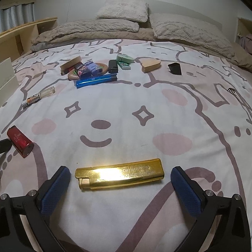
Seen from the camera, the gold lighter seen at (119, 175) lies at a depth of 93 mm.
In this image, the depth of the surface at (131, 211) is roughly 77 mm.
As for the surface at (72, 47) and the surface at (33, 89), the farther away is the surface at (72, 47).
